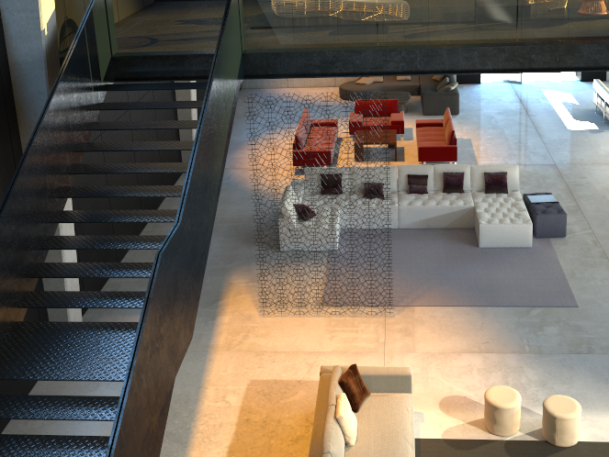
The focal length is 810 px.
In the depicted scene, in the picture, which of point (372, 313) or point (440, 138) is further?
point (440, 138)

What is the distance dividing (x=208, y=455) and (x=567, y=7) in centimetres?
934

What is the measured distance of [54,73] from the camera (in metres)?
9.70

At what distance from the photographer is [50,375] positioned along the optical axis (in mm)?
7324

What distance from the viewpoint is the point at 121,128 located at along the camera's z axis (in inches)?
376

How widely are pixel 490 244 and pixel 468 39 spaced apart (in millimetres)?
3678

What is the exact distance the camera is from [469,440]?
30.1 feet

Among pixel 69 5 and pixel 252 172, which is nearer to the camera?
pixel 252 172

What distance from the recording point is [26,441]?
7.06m

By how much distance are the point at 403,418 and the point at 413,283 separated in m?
3.68

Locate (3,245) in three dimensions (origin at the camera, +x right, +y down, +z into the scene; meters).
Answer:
(-2.83, 0.15, 7.74)

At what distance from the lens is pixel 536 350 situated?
1066cm

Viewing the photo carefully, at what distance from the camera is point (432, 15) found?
50.5 ft

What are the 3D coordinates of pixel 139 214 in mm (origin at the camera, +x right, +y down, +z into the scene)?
(-1786, -163, 8828)

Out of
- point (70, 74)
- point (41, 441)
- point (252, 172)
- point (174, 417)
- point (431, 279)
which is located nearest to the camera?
point (41, 441)

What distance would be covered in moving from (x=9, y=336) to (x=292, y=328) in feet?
14.4

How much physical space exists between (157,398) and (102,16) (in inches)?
209

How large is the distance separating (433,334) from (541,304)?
5.74 feet

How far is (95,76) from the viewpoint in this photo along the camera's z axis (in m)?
9.87

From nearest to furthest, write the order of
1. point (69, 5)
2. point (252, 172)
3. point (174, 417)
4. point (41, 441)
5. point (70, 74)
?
point (41, 441) < point (70, 74) < point (174, 417) < point (252, 172) < point (69, 5)

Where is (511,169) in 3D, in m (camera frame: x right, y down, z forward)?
(3.69, -1.05, 14.32)

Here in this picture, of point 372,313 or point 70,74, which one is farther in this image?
point 372,313

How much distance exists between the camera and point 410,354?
10.7 meters
